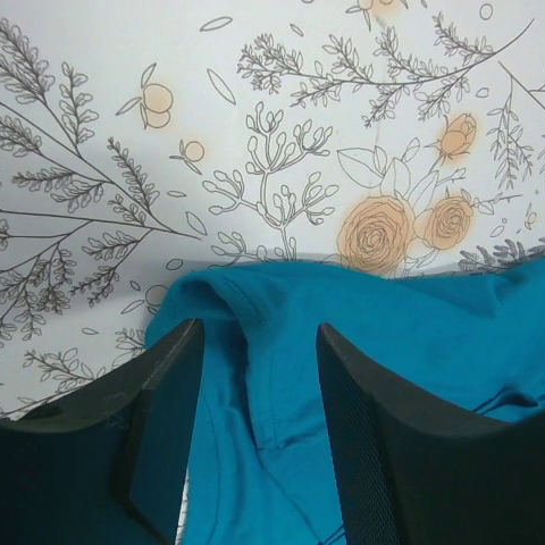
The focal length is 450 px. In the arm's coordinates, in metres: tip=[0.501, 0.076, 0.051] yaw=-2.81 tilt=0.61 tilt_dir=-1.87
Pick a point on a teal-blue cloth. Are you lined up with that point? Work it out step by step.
Teal-blue cloth: at (533, 337)
Where the gripper would land, going straight down: (239, 309)
Error right in the image ~ 0.179 m
Error up in the image ~ -0.053 m
Image right, in the arm's axes = (cos(yaw), sin(yaw)) = (cos(-2.81), sin(-2.81)) = (-0.946, -0.326)
Image up, in the arm's axes = (-sin(yaw), cos(yaw)) = (0.326, -0.946)
Move = error right * image right + error up * image up = 0.179 * (-0.946, -0.326) + (-0.053) * (0.326, -0.946) = (-0.187, -0.008) m
Target = tip + move = (0.501, 0.076) + (-0.187, -0.008) = (0.314, 0.068) m
Distance to move = sqrt((-0.187)**2 + (-0.008)**2) = 0.187 m
Lined up (within 0.02 m)? 0.187 >= 0.02, so no
